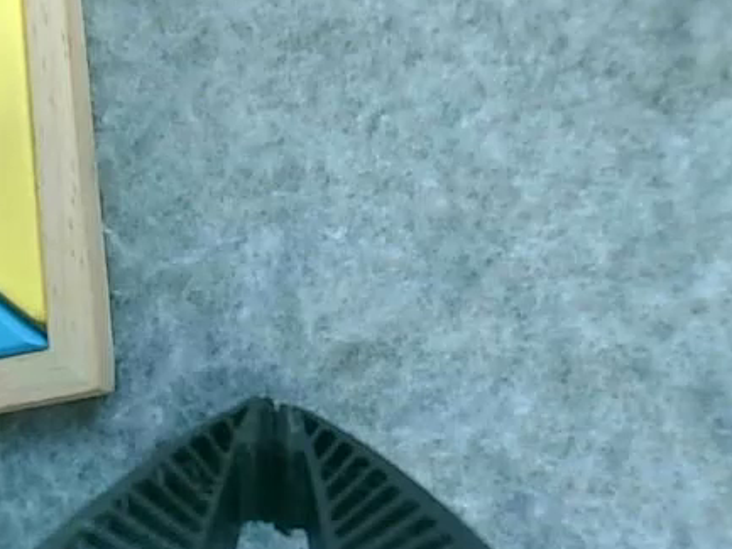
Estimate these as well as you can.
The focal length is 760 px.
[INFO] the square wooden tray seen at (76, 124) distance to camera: 6.0 in
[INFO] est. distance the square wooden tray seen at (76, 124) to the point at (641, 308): 4.5 in
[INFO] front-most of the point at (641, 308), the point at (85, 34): the point at (641, 308)
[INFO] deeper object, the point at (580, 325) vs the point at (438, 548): the point at (580, 325)
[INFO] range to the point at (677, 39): 6.0 in
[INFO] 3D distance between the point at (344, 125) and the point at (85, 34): 2.5 in
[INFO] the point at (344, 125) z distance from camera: 6.1 in
